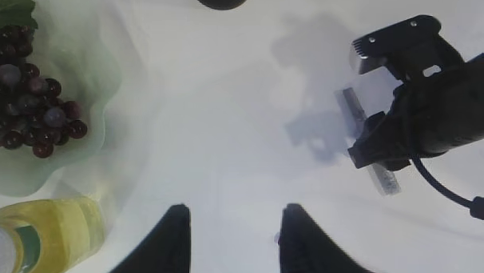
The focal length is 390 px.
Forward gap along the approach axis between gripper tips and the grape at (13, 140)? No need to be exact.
24 cm
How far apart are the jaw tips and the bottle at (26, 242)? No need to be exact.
19 cm
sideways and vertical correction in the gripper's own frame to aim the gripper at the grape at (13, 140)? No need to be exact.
Left by 21 cm, then down by 7 cm
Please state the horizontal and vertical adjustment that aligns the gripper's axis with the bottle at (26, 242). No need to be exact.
Left by 13 cm, then down by 8 cm
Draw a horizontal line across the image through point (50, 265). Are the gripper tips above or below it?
Above
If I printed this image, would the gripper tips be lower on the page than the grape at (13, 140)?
Yes
